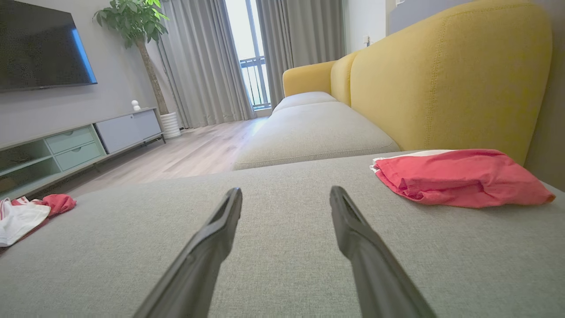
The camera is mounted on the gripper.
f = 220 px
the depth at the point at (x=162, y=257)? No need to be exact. 273 mm
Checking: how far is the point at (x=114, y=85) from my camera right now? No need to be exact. 2677 mm
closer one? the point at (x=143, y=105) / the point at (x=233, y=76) The point at (x=143, y=105)
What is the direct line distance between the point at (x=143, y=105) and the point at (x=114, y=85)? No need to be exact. 473 mm
